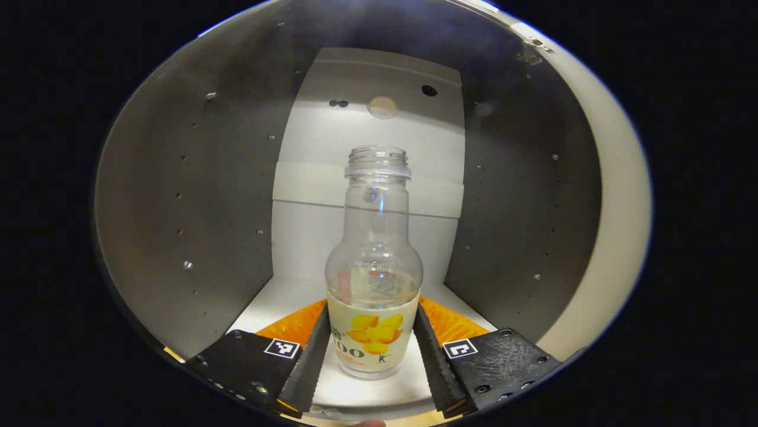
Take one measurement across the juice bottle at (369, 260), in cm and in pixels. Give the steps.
Actual span ≈ 5.0 cm
Opposite edges: (330, 252), (422, 271)
Apparent span = √((422 − 330)² + (271 − 252)²) = 94 px
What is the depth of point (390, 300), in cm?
8.1
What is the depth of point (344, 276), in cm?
8.6
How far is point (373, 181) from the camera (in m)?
0.091
